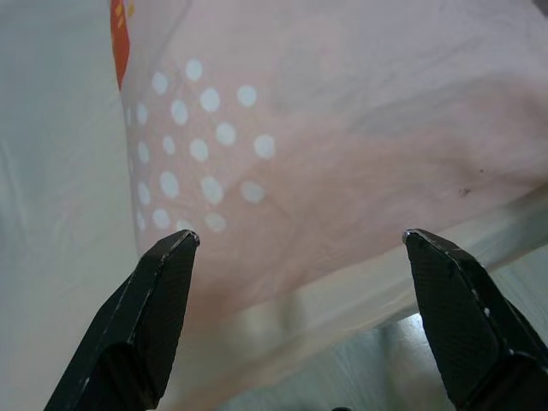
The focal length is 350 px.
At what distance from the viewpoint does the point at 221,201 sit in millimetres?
207

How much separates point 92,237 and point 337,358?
0.557 metres

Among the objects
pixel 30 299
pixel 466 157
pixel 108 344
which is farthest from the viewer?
pixel 30 299

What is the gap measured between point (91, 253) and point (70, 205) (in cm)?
6.3

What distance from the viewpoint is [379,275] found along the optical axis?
0.914 ft

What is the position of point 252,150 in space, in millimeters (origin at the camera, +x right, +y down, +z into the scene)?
(-13, -31, 197)

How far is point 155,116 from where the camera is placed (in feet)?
0.702

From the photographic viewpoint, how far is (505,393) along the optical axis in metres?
0.067

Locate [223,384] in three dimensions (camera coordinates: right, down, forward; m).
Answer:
(-0.045, 0.152, 0.291)

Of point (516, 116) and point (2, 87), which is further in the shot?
point (2, 87)

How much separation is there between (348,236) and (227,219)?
0.086 metres

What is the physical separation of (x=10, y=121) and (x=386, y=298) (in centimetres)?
47.0

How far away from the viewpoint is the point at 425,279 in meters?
0.096

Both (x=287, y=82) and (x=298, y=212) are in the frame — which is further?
(x=298, y=212)

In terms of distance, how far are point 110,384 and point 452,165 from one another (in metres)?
0.217

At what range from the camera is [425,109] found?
0.632 ft

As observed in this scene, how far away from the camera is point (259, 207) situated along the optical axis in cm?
21.0

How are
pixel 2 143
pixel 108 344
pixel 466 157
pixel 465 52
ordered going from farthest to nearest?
pixel 2 143
pixel 466 157
pixel 465 52
pixel 108 344

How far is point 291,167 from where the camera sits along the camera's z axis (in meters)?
0.199

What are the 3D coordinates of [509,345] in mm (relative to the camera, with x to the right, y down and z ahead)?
(44, 26, 64)

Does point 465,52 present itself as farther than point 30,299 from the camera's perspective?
No

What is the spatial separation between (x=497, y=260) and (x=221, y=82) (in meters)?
0.280

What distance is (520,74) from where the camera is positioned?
19.1 cm
